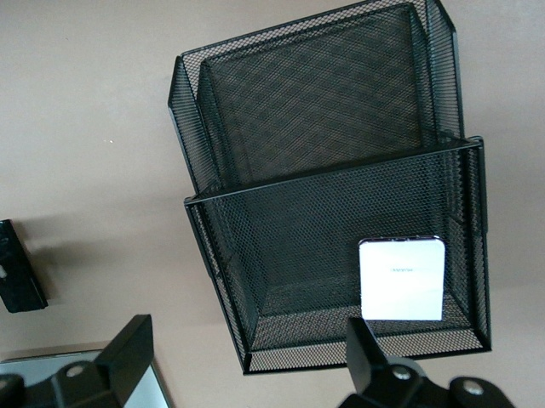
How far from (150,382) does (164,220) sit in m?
0.31

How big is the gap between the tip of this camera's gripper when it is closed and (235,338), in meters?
0.20

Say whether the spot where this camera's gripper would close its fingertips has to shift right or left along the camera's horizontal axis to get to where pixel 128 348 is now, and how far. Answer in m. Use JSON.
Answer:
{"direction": "left", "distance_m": 0.045}

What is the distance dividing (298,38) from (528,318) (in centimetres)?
48.7

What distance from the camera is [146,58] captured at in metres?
0.41

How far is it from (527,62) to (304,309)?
0.39 metres

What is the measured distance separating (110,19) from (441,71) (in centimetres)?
37.9

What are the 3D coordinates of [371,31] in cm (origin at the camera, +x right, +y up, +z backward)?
(10.8, 19.5, -36.5)

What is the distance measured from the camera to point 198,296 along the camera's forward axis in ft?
1.67

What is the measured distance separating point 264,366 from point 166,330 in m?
0.25

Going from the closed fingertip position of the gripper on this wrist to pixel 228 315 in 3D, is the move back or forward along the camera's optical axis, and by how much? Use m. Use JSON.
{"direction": "forward", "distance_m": 0.172}

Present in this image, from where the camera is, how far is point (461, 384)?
0.10m

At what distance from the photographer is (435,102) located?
0.33 metres

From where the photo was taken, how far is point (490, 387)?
3.77 inches

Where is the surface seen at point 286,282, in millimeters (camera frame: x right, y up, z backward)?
(17, -112, -479)

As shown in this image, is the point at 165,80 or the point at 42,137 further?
the point at 42,137

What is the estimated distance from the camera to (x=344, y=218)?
0.44m

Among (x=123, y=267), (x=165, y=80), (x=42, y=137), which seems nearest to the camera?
(x=165, y=80)

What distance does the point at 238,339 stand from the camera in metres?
0.35

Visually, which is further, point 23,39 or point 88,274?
point 88,274

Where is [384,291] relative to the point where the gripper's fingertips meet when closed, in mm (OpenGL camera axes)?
(114, -21, -145)

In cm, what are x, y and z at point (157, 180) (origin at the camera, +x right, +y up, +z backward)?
(-16.1, 3.4, -45.5)

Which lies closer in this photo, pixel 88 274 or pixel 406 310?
pixel 406 310

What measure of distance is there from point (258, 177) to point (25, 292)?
44.2cm

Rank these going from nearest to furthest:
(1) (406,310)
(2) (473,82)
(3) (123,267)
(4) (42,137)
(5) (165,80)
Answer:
1. (1) (406,310)
2. (2) (473,82)
3. (5) (165,80)
4. (4) (42,137)
5. (3) (123,267)

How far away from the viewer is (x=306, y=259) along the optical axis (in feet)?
1.52

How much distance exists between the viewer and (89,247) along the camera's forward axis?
0.51 m
